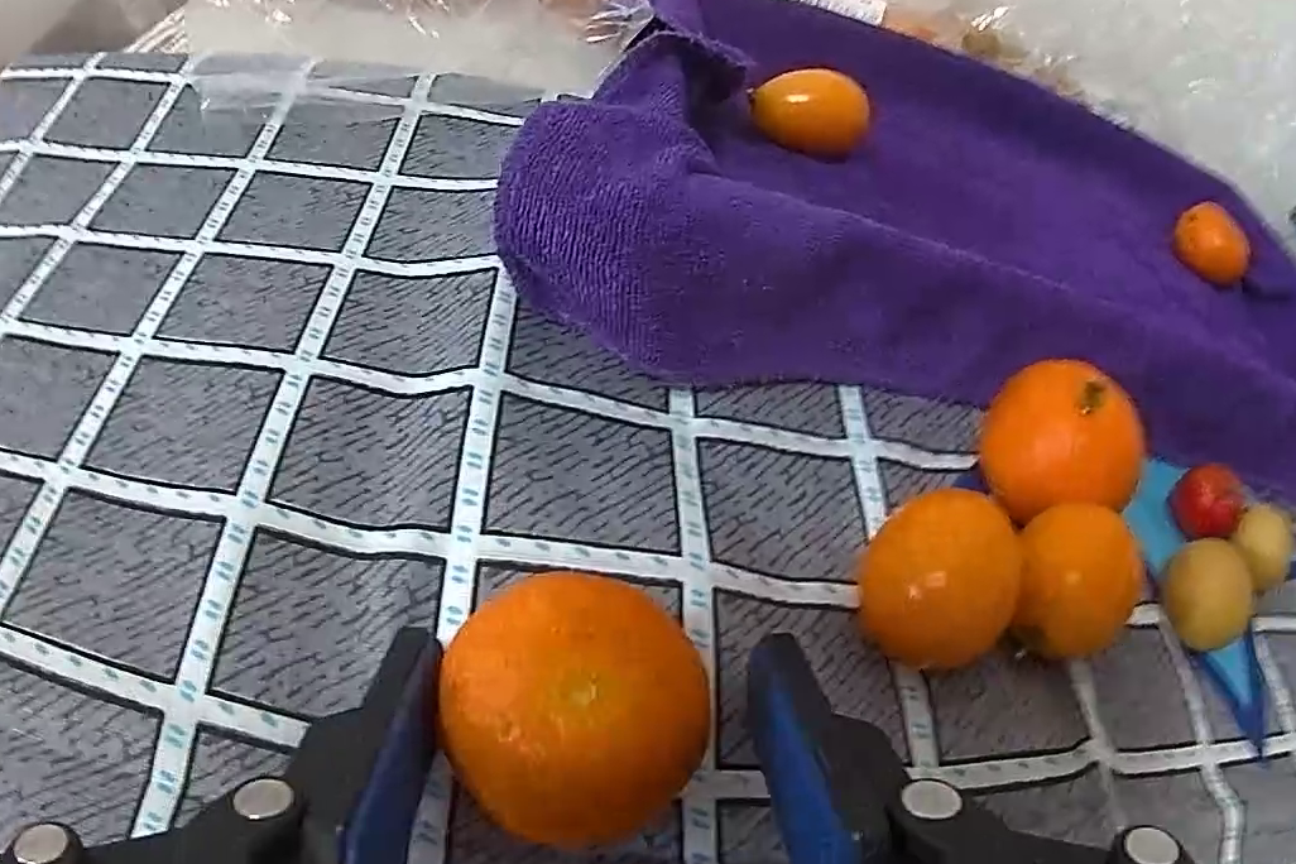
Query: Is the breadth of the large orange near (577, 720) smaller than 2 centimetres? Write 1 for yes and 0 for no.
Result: 0
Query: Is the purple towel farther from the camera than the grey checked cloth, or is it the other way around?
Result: purple towel
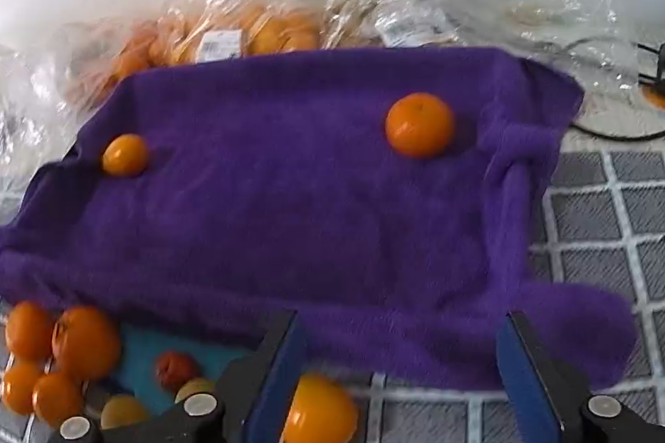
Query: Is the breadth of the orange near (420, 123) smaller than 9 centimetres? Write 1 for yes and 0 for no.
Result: 1
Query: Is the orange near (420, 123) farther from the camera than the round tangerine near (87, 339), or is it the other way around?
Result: orange
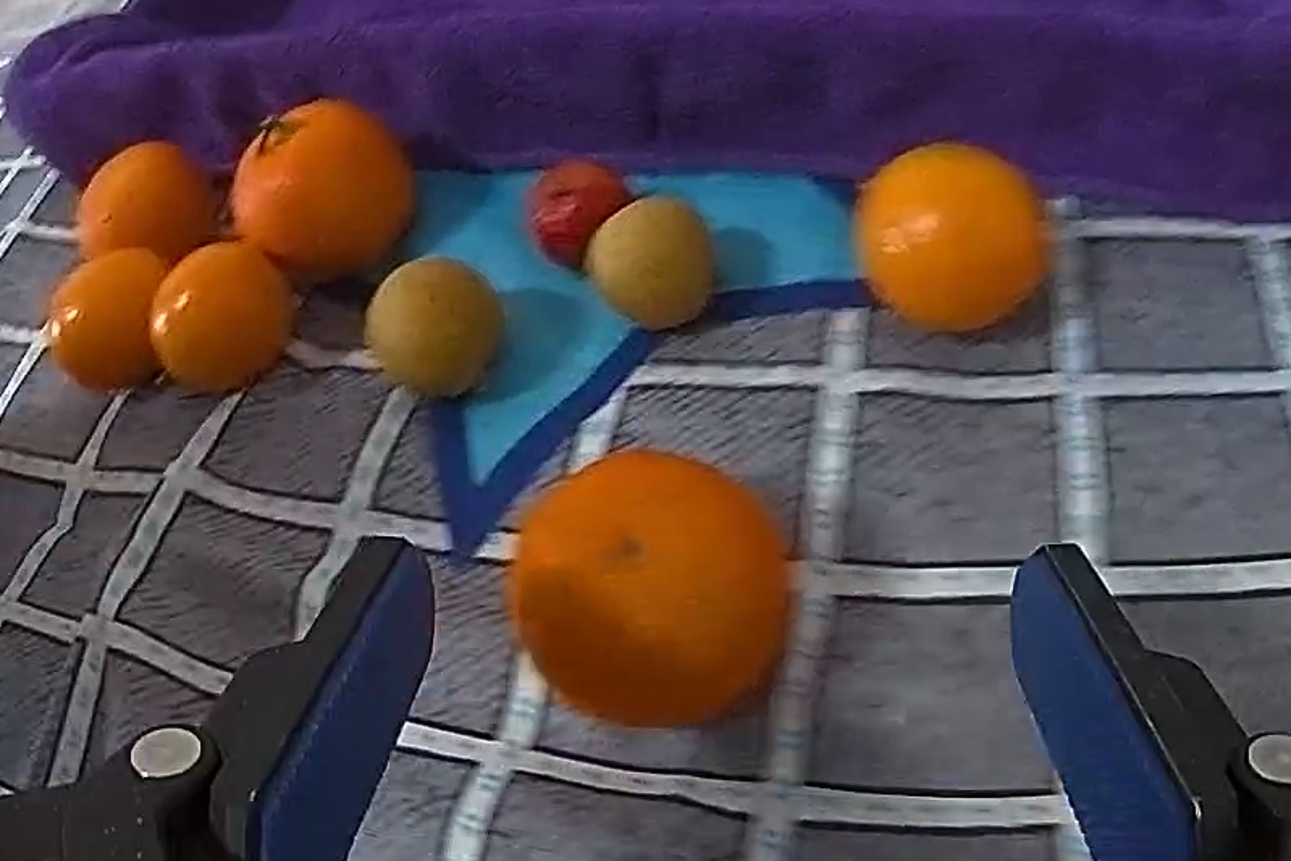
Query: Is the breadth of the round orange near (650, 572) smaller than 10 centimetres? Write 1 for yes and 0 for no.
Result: 1
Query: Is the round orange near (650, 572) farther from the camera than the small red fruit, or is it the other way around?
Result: small red fruit
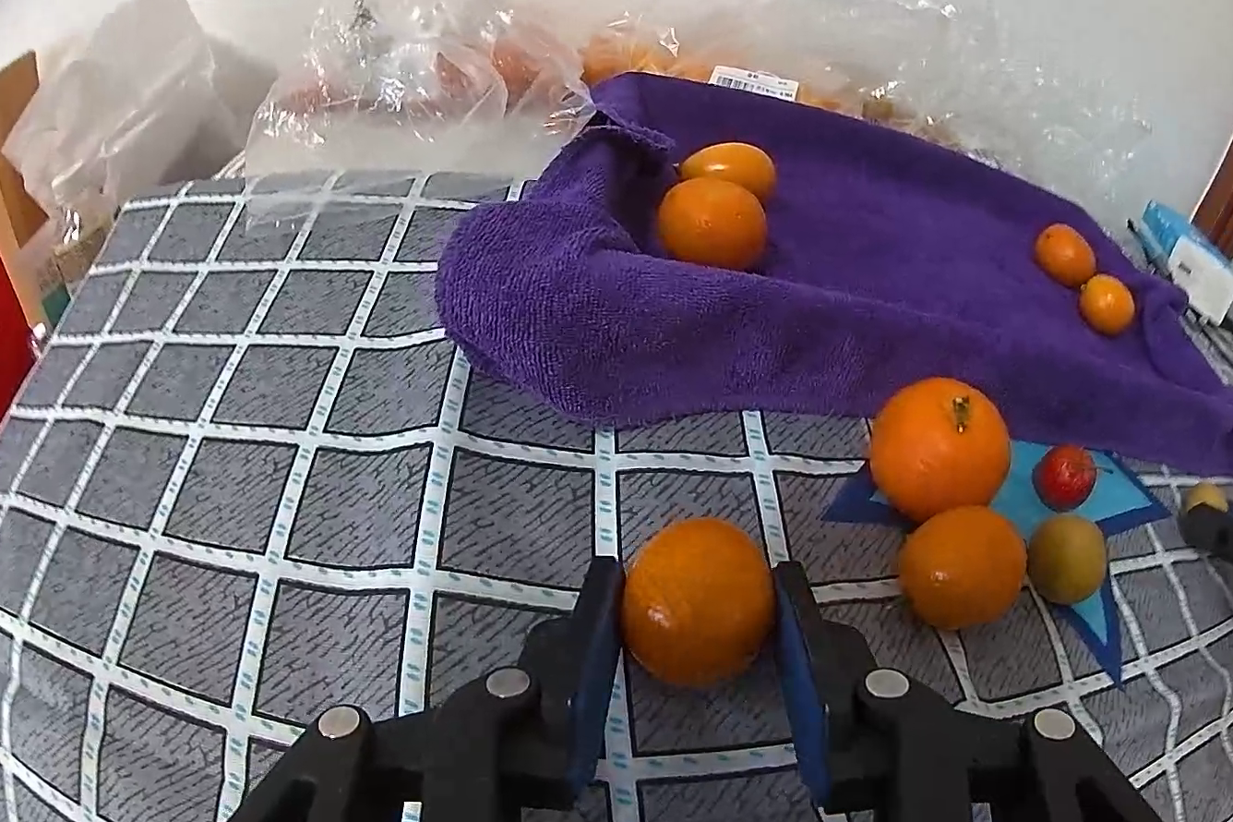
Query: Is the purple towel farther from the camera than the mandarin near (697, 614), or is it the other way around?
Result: purple towel
